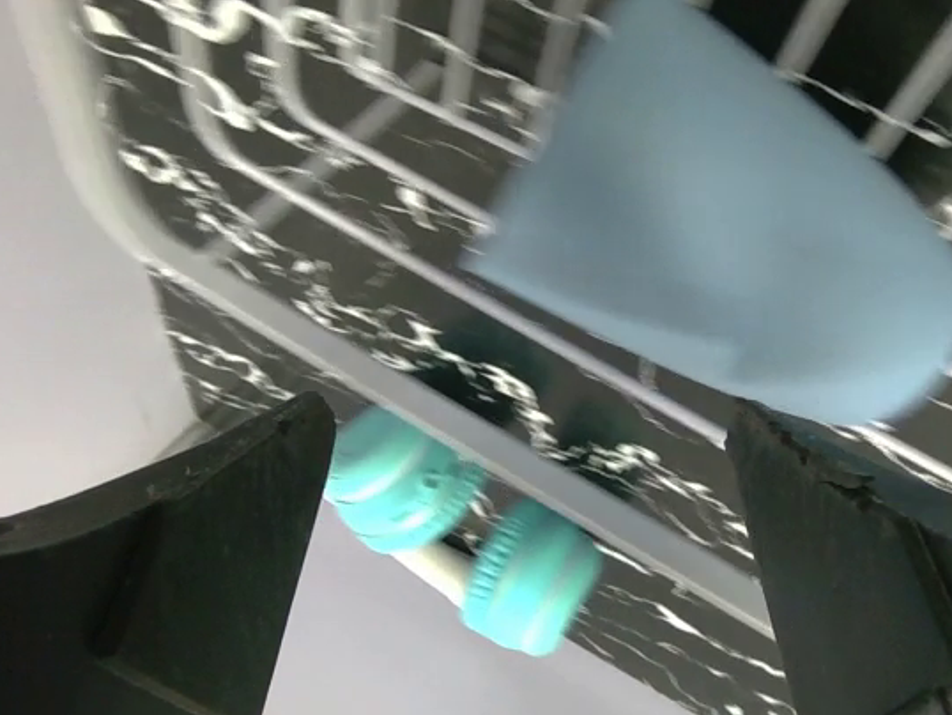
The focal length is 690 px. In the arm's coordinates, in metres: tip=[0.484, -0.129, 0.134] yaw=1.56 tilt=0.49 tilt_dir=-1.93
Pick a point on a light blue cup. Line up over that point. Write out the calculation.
Light blue cup: at (699, 216)
Spot straight below the gripper: (695, 179)
Gap right in the picture ~ 0.020 m
Gap up in the picture ~ 0.034 m (as if seen from straight overhead; perspective puts the point's pixel below the landing spot)
Picture right, in the arm's axes = (cos(yaw), sin(yaw)) = (cos(1.56), sin(1.56)) = (0.011, 1.000)
Picture up, in the arm's axes = (-sin(yaw), cos(yaw)) = (-1.000, 0.011)
Move = gap right * picture right + gap up * picture up = 0.020 * (0.011, 1.000) + 0.034 * (-1.000, 0.011) = (-0.034, 0.020) m
Target = tip + move = (0.484, -0.129) + (-0.034, 0.020) = (0.450, -0.109) m
Length of the move = sqrt((-0.034)**2 + 0.020**2) = 0.039 m
Lined up before moving (within 0.02 m)? 0.039 >= 0.02, so no
